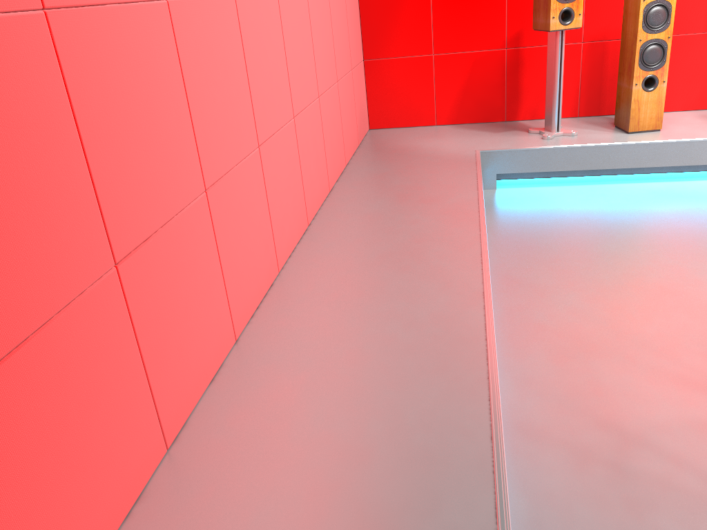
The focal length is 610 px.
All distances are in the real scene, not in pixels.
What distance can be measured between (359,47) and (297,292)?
260 centimetres

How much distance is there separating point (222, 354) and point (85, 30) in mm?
971

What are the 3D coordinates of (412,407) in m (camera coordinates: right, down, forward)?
(0.15, 0.36, 1.56)

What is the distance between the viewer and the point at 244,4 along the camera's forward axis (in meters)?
2.06

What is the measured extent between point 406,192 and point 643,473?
186 centimetres

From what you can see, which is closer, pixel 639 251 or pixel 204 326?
pixel 204 326

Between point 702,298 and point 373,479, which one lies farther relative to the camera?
point 702,298

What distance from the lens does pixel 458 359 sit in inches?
68.4

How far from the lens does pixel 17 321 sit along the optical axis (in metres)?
1.01

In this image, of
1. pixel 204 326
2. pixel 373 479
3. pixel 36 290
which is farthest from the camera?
pixel 204 326

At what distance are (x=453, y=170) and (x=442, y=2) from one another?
145 centimetres

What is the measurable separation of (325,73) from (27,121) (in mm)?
2350

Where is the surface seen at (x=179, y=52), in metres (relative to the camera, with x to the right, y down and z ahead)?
(-0.45, -0.55, 1.59)

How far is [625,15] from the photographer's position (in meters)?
3.69

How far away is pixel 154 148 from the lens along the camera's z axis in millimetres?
1453

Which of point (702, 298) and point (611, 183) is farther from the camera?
point (611, 183)

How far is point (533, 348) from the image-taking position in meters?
2.19

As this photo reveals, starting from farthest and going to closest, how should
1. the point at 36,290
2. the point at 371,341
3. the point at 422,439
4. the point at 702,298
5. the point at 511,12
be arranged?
the point at 511,12, the point at 702,298, the point at 371,341, the point at 422,439, the point at 36,290

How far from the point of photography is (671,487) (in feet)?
5.13

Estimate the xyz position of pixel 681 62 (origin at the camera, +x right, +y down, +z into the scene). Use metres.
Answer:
(2.19, -1.35, 4.08)

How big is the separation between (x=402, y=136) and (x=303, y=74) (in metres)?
1.63

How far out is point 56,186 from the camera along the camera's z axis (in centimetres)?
111

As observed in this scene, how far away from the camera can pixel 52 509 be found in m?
1.08
